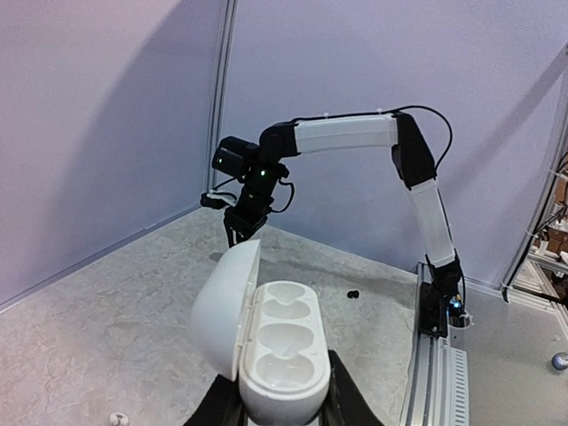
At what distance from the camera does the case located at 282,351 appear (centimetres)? 7.6 centimeters
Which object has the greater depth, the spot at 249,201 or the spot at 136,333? the spot at 249,201
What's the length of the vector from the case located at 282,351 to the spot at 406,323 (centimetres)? 61.3 centimeters
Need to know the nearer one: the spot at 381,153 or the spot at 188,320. the spot at 188,320
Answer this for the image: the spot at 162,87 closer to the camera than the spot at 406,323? no
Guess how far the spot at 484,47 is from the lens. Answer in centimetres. 57.6 centimeters
